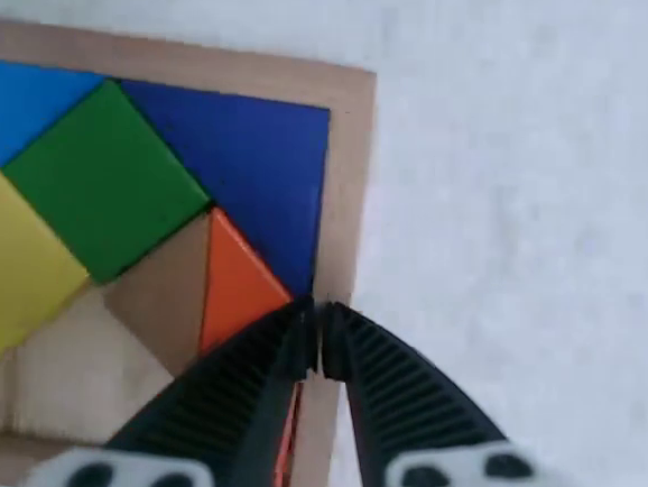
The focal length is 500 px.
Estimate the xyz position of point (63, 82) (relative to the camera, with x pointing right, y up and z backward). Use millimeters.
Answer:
(-59, 36, -117)

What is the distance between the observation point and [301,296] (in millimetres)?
123

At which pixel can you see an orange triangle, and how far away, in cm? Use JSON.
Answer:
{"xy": [235, 284], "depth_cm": 12.0}

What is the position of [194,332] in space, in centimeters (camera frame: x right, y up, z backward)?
(-3.1, -2.1, -12.3)

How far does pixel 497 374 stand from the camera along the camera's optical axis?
0.134m

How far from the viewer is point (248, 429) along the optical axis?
0.289ft

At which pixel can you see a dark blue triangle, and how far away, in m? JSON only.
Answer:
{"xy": [258, 161], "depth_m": 0.117}

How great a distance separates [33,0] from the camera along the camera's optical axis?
0.123 meters

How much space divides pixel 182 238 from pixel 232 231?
12 millimetres

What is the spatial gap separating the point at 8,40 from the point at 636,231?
15.6 cm

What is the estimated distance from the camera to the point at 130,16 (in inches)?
4.83

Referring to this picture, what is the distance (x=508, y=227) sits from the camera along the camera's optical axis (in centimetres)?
12.7

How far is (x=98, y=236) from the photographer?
0.121 meters

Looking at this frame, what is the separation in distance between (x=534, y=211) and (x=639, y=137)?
31mm

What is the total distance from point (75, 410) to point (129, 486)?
0.075m

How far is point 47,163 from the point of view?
0.391 feet
